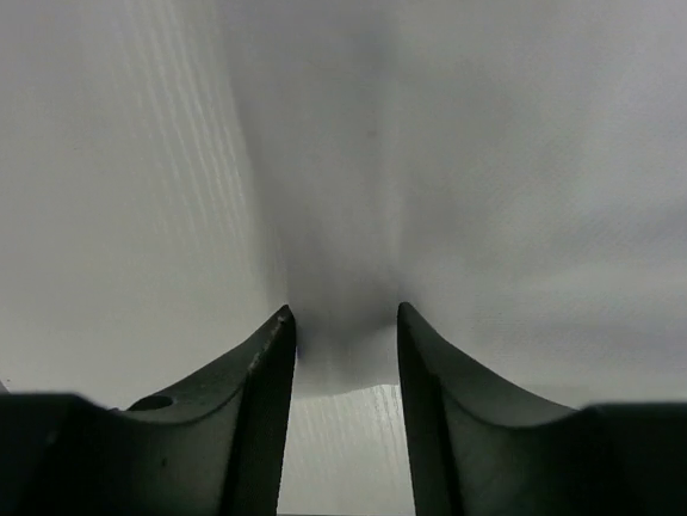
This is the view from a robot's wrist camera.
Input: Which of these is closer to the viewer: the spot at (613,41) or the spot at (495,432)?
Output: the spot at (495,432)
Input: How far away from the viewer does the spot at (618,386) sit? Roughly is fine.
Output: 6 inches
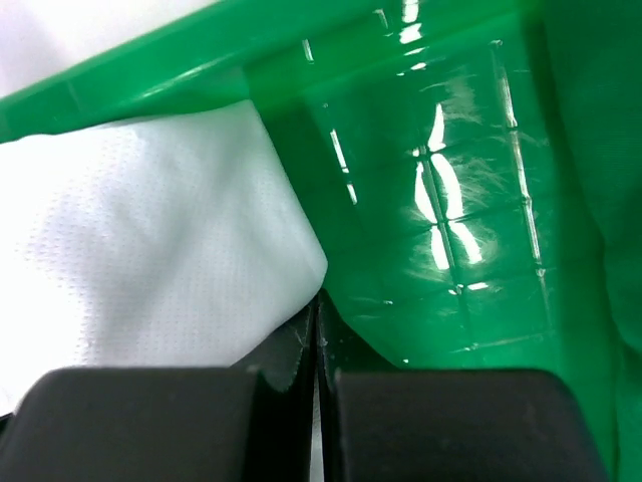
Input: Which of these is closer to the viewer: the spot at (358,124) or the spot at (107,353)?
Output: the spot at (107,353)
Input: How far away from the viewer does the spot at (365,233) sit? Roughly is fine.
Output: 6 inches
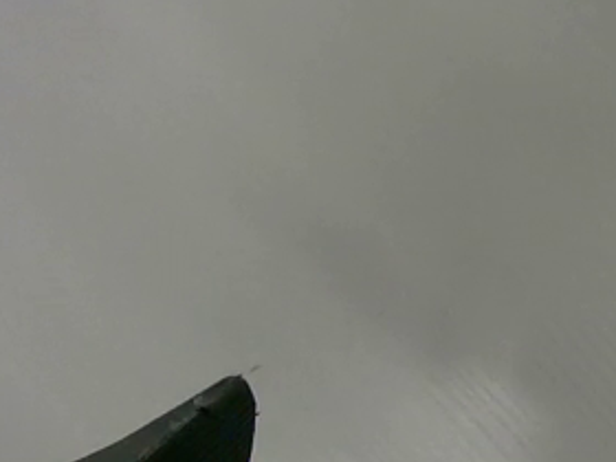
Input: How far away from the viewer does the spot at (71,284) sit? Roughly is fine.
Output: 13 inches
